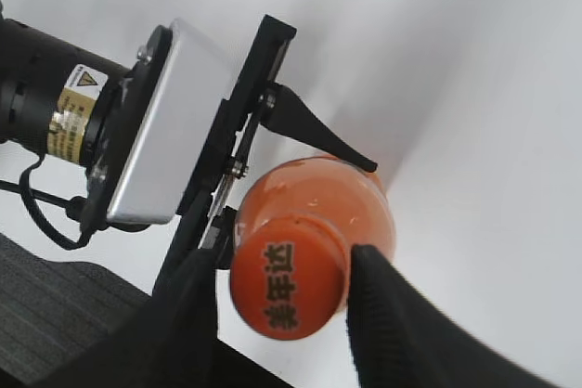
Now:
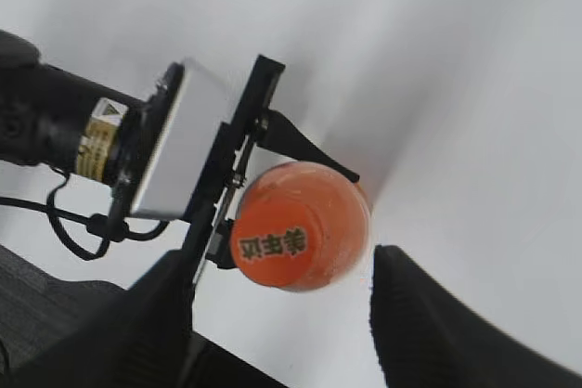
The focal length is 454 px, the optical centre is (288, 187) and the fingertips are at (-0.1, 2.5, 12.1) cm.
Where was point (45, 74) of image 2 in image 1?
[10, 32]
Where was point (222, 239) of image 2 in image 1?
[219, 233]
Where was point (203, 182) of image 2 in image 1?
[199, 170]
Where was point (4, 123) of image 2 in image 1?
out of view
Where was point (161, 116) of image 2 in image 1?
[144, 98]
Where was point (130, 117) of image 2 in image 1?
[110, 90]
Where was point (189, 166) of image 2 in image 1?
[183, 155]
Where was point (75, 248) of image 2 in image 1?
[55, 236]
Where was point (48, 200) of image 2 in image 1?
[21, 180]
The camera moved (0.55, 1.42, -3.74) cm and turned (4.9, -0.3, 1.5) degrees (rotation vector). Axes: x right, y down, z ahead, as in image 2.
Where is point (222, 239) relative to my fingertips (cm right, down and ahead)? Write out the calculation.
Same point in image 1: (219, 233)
Lens distortion: small
With the camera's turn undone = (219, 233) rotated by (-4.9, 0.3, -1.5) degrees = (222, 274)
Shift in y = 274 - 239 = 35 px
Pixels from centre = 274 - 187 = 87 px
Depth = (focal length * move down - pixels from centre * move ahead) / shift = (454 * 1.42 - 87 * (-3.74)) / 35 = (644.68 - (-325.38)) / 35 = 970.06 / 35 = 27.7 cm
Right of the camera = (x - centre x) * depth / focal length = (222 - 288) * 27.7 / 454 = -4.0 cm
Down from the camera = (y - centre y) * depth / focal length = (239 - 187) * 27.7 / 454 = 3.2 cm
Offset = (right, down, depth) - fingertips = (-4.0, 3.2, 27.7) - (-0.1, 2.5, 12.1) = (-3.9, 0.7, 15.6) cm
Between the fingers? no
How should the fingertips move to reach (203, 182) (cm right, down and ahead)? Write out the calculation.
Same point in image 1: (199, 170)
Lens distortion: small
With the camera's turn undone = (199, 170) rotated by (-4.9, 0.3, -1.5) degrees = (202, 211)
Shift in y = 211 - 182 = 29 px
Pixels from centre = 211 - 187 = 24 px
Depth = (focal length * move down - pixels from centre * move ahead) / shift = (454 * 1.42 - 24 * (-3.74)) / 29 = (644.68 - (-89.76)) / 29 = 734.44 / 29 = 25.3 cm
Right of the camera = (x - centre x) * depth / focal length = (203 - 288) * 25.3 / 454 = -4.7 cm
Down from the camera = (y - centre y) * depth / focal length = (182 - 187) * 25.3 / 454 = -0.3 cm
Offset = (right, down, depth) - fingertips = (-4.7, -0.3, 25.3) - (-0.1, 2.5, 12.1) = (-4.6, -2.8, 13.2) cm
Between the fingers? no
